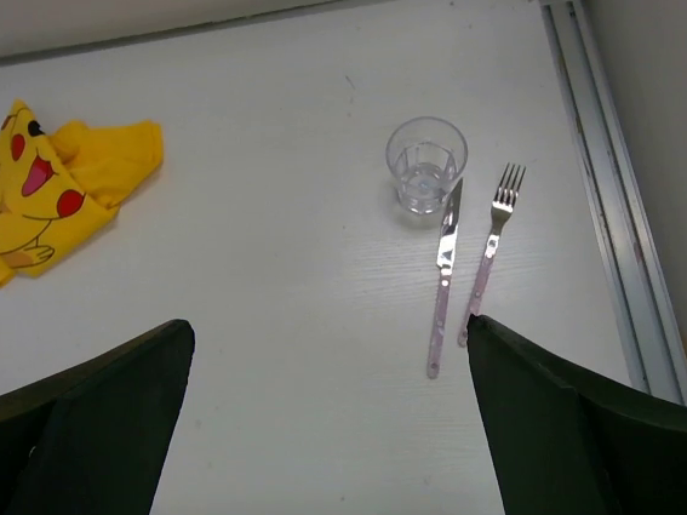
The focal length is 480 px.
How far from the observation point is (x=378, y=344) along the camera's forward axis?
20.88 inches

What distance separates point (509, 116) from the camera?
0.589m

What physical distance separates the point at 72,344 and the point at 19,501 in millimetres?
580

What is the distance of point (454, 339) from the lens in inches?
20.54

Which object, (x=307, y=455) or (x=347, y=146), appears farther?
(x=347, y=146)

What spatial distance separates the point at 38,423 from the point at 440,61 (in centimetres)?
64.0

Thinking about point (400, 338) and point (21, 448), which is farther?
point (400, 338)

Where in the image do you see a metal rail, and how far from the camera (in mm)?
(610, 177), 556 mm

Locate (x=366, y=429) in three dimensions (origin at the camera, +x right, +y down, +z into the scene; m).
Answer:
(0.024, 0.183, 0.507)

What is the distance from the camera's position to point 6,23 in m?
0.674

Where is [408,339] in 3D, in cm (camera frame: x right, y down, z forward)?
(7.2, 9.1, 52.8)

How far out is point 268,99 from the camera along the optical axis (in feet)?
2.091

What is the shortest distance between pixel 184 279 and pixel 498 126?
425mm

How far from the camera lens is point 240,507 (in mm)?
500

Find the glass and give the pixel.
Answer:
[425,165]

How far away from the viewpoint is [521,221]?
21.65 inches

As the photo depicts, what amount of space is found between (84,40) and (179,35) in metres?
0.151

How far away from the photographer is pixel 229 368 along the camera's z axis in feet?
1.782
